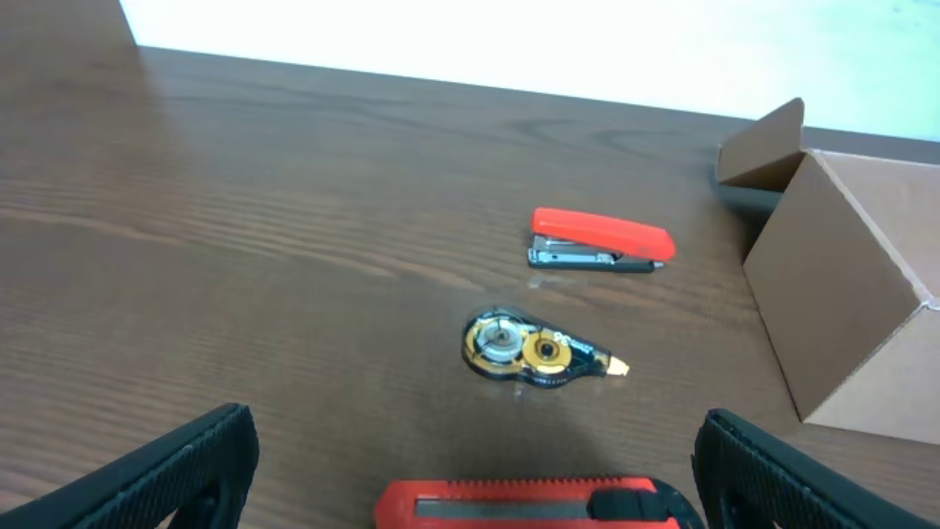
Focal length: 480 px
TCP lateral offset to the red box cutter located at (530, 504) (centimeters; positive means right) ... 2.7
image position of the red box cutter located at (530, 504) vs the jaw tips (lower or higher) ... lower
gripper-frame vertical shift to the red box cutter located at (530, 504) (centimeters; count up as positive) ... -11.9
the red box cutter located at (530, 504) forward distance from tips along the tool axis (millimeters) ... 75
